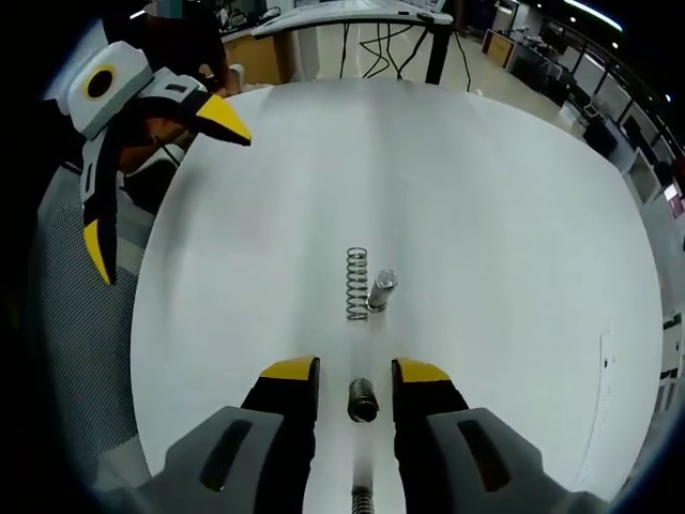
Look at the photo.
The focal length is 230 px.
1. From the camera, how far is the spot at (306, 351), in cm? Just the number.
15.6
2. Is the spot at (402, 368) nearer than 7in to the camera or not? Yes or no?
Yes
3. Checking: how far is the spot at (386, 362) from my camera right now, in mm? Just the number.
153
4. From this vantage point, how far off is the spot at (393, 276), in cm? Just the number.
11.5
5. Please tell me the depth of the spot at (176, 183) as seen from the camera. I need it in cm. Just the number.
22.3
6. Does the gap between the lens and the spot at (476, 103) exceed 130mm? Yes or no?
Yes
